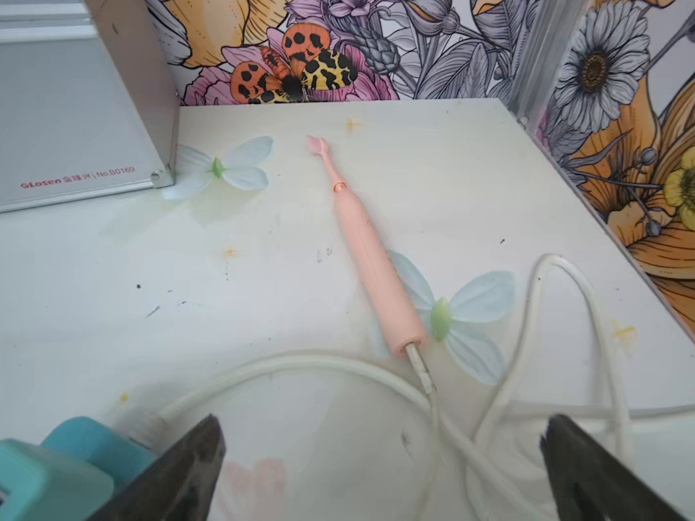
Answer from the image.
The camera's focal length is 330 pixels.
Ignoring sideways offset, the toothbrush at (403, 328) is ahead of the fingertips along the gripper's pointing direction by 9.1 cm.
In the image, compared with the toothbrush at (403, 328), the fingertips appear lower.
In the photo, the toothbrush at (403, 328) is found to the right of the gripper.
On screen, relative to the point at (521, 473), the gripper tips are higher.
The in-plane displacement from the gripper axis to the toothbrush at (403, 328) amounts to 1.1 cm right and 4.2 cm down.
